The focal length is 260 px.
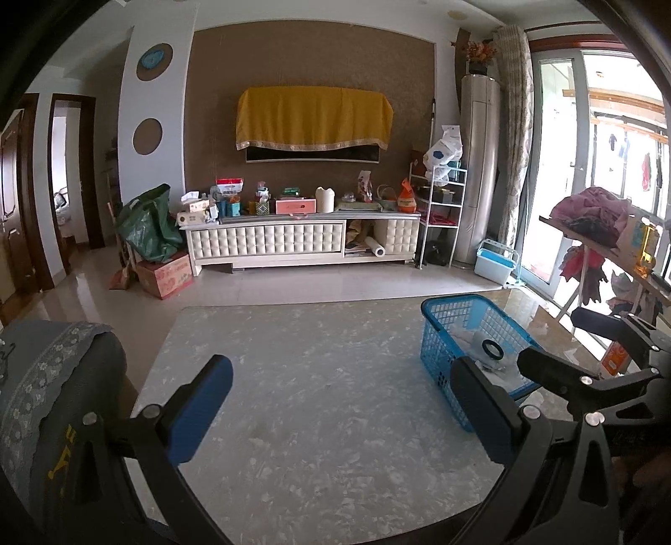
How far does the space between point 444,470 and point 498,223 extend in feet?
6.997

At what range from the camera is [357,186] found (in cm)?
185.5

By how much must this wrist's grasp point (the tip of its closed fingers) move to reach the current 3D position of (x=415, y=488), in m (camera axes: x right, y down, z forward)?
(0.105, 0.249, 0.126)

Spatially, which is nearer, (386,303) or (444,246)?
(386,303)

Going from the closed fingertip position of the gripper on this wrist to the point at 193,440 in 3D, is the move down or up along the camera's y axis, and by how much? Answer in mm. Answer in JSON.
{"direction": "down", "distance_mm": 20}

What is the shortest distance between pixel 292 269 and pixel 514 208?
1.818 metres

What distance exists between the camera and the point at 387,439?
1.099 ft

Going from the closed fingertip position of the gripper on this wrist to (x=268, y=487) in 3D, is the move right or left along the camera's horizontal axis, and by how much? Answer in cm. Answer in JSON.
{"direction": "left", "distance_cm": 9.4}

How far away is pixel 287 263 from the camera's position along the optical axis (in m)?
1.720

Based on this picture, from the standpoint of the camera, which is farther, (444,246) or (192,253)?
(444,246)

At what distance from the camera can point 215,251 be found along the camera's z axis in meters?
1.568

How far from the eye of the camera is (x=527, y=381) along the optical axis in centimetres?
33.8

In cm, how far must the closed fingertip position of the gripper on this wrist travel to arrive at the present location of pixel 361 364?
37.7

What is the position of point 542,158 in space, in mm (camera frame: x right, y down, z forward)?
(1656, -1001, 1423)

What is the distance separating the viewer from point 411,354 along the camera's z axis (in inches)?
20.23

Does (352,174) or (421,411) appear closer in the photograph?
(421,411)

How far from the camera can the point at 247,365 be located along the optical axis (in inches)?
18.12

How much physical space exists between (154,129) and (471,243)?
266.5 centimetres

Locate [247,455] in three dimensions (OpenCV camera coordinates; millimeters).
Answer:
(-133, 253, 295)

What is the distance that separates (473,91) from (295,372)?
2.185 meters

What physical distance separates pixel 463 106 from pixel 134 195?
8.946 ft

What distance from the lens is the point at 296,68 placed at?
1.359 meters

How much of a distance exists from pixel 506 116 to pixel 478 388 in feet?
7.730

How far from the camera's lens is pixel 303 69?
137.5cm

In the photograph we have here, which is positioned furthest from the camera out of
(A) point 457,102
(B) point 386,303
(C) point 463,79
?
(A) point 457,102

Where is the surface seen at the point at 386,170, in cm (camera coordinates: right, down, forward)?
(37.2, -85.6, 184.3)

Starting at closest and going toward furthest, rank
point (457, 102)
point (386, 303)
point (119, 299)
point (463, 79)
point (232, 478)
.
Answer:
point (232, 478) < point (386, 303) < point (119, 299) < point (463, 79) < point (457, 102)
